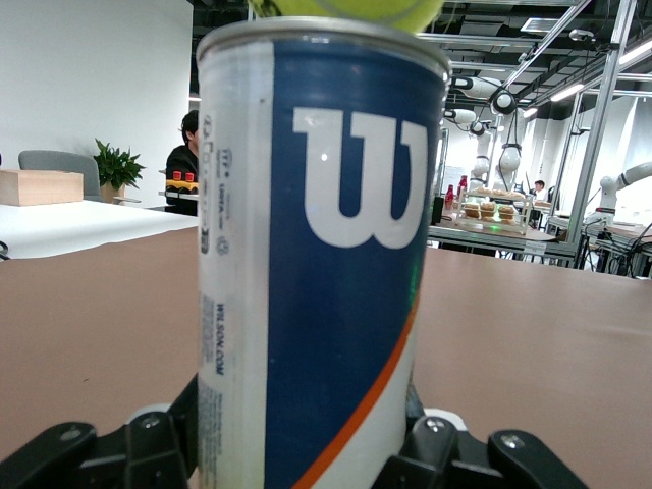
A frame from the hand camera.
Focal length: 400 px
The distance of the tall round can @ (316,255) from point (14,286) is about 566mm.
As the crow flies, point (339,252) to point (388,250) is 12mm.
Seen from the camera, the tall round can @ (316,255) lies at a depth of 82mm.
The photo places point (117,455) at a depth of 104mm.
